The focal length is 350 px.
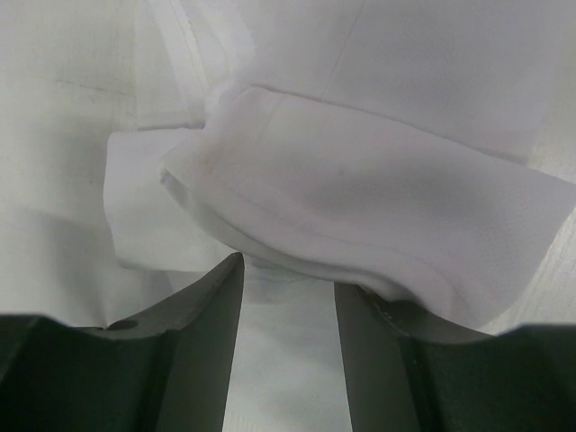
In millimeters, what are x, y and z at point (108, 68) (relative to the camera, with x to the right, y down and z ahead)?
(-105, -88, 201)

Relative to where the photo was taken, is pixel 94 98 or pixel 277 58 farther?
pixel 94 98

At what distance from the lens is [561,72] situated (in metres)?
0.12

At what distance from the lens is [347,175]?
0.475 ft

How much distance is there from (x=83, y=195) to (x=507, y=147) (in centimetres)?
24.2

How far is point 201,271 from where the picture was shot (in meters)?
0.20

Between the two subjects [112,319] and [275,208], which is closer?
[275,208]

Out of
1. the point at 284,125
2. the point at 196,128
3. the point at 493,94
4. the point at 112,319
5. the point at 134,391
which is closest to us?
the point at 134,391

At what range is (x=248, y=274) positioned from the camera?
0.18 m

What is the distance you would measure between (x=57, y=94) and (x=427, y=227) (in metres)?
0.23

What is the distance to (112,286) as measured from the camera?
0.24 metres

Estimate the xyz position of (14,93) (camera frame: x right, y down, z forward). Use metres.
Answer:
(-0.186, -0.086, 0.234)

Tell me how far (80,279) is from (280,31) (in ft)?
0.70

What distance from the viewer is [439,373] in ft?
0.16

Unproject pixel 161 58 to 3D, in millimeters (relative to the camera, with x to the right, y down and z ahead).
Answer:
(-67, -84, 181)

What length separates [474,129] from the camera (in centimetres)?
13.5

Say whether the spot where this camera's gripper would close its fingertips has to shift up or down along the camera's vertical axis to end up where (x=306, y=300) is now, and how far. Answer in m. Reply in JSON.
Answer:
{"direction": "down", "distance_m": 0.022}

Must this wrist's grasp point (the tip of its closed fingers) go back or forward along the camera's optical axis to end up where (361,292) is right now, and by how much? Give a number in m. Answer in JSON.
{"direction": "back", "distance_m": 0.051}

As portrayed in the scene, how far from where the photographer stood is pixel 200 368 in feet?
0.27

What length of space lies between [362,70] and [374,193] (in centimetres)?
5.0

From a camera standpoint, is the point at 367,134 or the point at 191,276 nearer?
the point at 367,134

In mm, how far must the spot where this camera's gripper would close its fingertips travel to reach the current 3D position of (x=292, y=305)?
37

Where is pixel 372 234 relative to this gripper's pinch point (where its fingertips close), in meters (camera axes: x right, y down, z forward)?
(0.036, -0.012, -0.003)

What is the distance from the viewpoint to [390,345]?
6.6 centimetres

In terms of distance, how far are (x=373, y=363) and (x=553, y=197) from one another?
0.342 feet

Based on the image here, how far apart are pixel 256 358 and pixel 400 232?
110mm

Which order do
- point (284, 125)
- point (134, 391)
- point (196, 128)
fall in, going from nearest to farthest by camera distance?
point (134, 391)
point (284, 125)
point (196, 128)
